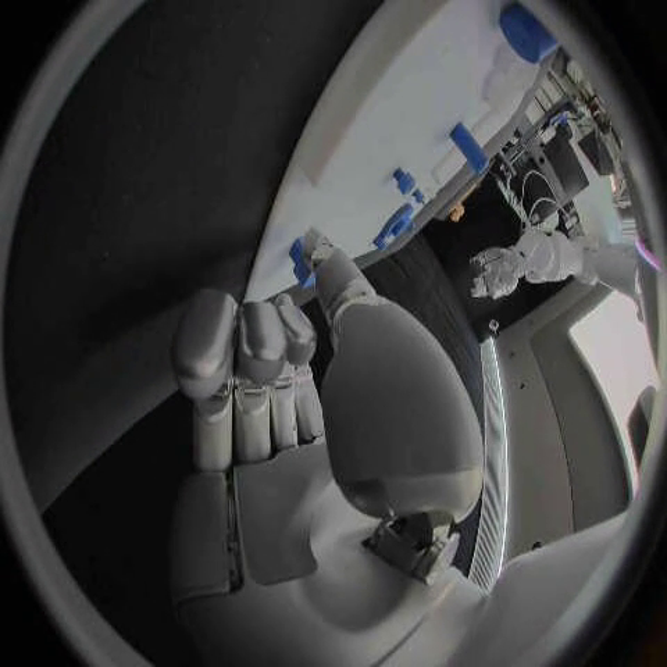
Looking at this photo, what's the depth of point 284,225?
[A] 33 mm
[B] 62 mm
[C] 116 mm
[C]
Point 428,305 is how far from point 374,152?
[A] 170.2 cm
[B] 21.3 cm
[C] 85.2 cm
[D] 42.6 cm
[A]
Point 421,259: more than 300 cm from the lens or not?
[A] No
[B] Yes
[A]
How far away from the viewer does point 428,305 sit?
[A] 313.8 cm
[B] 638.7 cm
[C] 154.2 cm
[C]
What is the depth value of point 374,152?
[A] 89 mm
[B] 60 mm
[A]
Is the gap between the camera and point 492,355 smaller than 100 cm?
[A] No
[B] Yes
[A]
